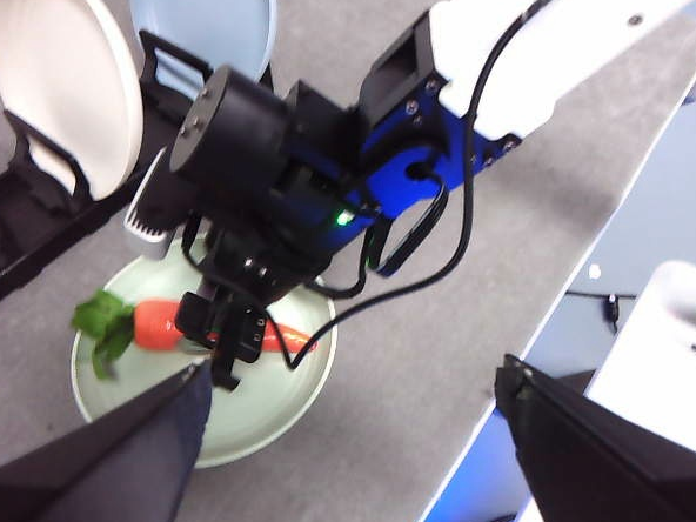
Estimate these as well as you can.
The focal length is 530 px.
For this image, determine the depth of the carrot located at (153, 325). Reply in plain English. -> 16.4 in.
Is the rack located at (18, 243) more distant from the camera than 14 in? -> yes
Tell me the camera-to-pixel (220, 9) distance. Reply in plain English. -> Depth: 21.6 in.
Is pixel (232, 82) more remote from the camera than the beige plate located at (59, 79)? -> no
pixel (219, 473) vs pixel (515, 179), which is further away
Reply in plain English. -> I think pixel (515, 179).
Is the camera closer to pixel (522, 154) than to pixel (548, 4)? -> no
